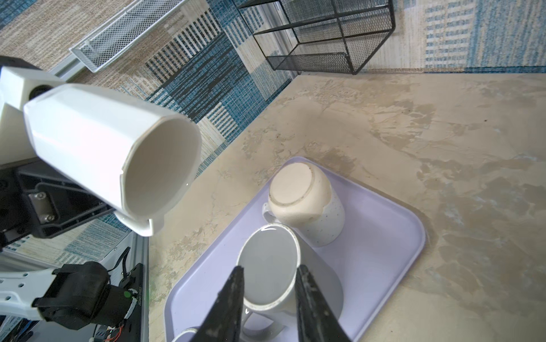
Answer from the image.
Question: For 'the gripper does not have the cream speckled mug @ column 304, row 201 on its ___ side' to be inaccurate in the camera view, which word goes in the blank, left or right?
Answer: right

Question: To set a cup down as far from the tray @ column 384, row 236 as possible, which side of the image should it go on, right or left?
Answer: left

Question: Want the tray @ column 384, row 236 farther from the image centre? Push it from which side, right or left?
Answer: left

